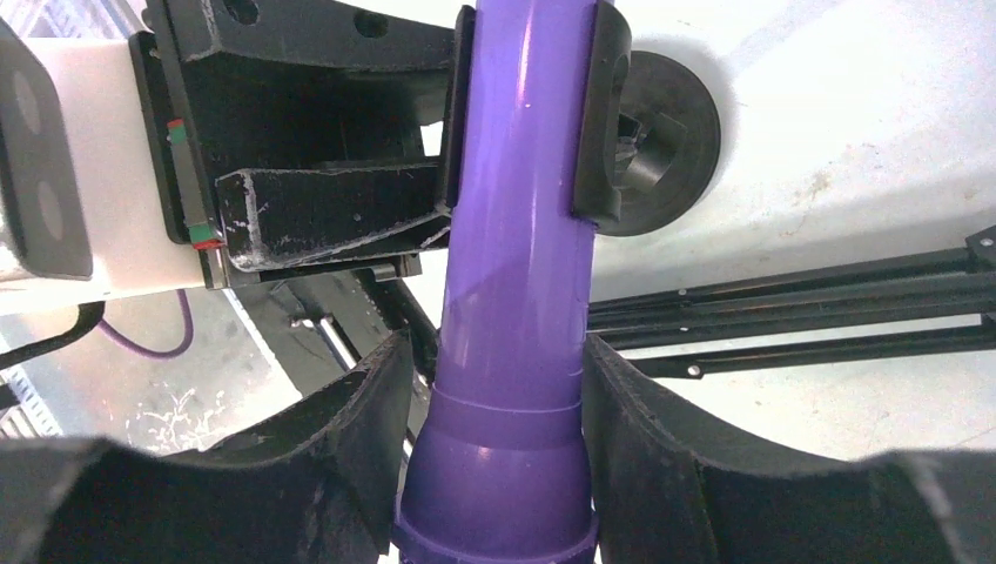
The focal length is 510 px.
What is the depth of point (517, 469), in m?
0.107
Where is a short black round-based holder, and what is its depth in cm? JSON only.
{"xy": [668, 116], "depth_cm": 29.2}
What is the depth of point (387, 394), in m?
0.105
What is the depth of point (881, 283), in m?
0.265
